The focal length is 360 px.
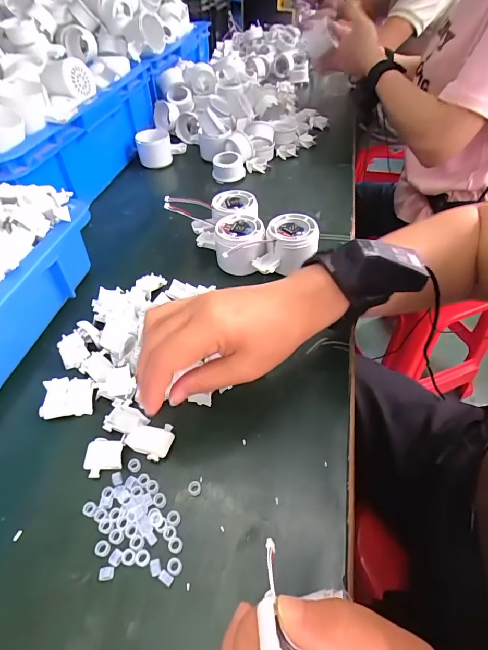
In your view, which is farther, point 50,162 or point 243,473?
point 50,162

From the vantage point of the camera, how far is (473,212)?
12.98 inches

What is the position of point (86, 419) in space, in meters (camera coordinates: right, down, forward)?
(-0.134, 0.081, 0.307)

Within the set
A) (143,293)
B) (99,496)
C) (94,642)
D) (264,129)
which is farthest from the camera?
(264,129)

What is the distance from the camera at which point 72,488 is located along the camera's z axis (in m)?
0.268

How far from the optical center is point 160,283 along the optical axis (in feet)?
1.347

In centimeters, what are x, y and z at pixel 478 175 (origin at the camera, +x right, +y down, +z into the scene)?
(41.2, -26.2, 62.9)

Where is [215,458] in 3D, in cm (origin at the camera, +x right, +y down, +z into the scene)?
(-2.3, 10.4, 28.1)

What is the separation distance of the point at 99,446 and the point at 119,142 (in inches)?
19.81

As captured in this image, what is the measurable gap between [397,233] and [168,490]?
29.8 centimetres

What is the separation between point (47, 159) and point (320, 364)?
403 millimetres

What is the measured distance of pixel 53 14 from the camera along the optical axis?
24.16 inches

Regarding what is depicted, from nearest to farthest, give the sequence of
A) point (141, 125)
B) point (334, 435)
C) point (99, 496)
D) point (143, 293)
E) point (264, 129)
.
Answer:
point (99, 496), point (334, 435), point (143, 293), point (264, 129), point (141, 125)

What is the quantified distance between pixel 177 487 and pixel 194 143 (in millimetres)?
597

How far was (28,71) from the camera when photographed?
0.509 meters

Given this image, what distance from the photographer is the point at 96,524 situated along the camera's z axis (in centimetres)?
25.1

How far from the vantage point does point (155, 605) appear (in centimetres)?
22.0

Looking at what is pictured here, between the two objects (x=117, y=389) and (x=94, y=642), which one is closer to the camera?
(x=94, y=642)

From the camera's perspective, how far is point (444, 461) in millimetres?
395

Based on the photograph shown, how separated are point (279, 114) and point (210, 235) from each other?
1.290 ft

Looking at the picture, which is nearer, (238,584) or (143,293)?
(238,584)

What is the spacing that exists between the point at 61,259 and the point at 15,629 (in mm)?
296

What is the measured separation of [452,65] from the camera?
0.624m
